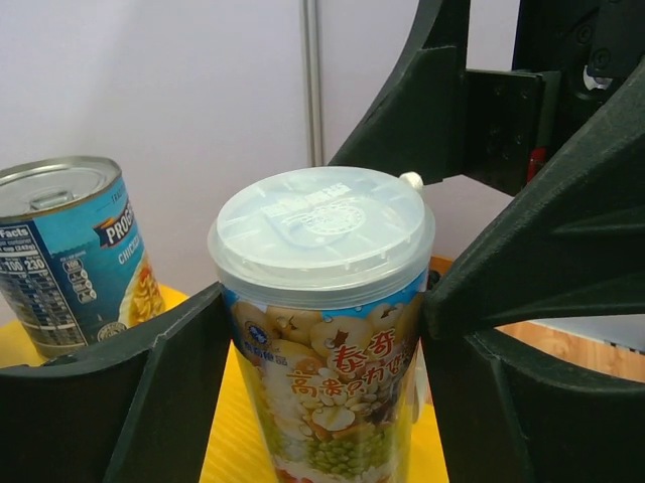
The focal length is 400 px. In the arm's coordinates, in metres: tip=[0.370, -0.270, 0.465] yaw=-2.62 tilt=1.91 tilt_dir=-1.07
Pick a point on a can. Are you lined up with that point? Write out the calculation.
Can: at (79, 284)
Where the gripper would land, going straight down: (326, 293)
Gap right in the image ≈ -0.144 m
Gap up in the image ≈ 0.058 m
Image right, in the arm's axes = (cos(yaw), sin(yaw)) = (cos(-2.62), sin(-2.62)) = (-0.867, -0.498)
Image up, in the arm's axes = (-sin(yaw), cos(yaw)) = (0.498, -0.867)
Move = gap right × image right + gap up × image up = -0.144 × (-0.867, -0.498) + 0.058 × (0.498, -0.867) = (0.154, 0.021) m
Target = tip + move = (0.370, -0.270) + (0.154, 0.021) = (0.524, -0.249) m
Distance to move = √(0.154² + 0.021²) = 0.155 m
Lined up (within 0.02 m)? 0.155 ≥ 0.02, so no
